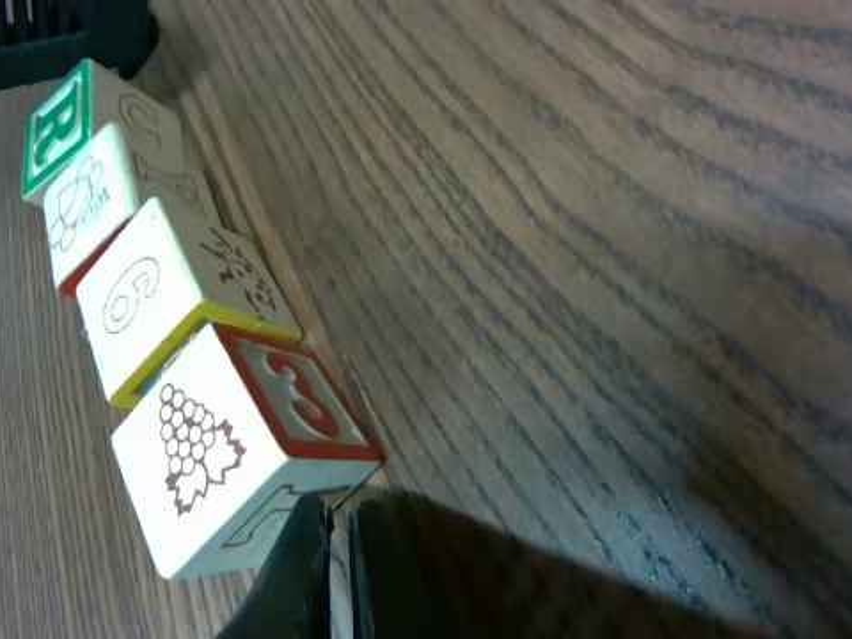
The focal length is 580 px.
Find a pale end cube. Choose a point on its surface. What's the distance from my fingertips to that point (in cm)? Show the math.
Where the fingertips would meet: at (354, 528), depth ~ 9.5 cm
Pale end cube: at (244, 435), depth ~ 8.7 cm
Forward = object depth - fingertip depth = 8.7 - 9.5 = -0.8 cm
Right of the fingertips ~ -1.7 cm
Down from the fingertips ~ -1.7 cm
Straight-line distance = sqrt(forward**2 + right**2 + down**2) = sqrt((-0.8)**2 + (-1.7)**2 + (-1.7)**2) = 2.5 cm
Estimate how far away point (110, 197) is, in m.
0.124
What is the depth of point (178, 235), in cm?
11.0
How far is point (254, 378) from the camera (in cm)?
9.4
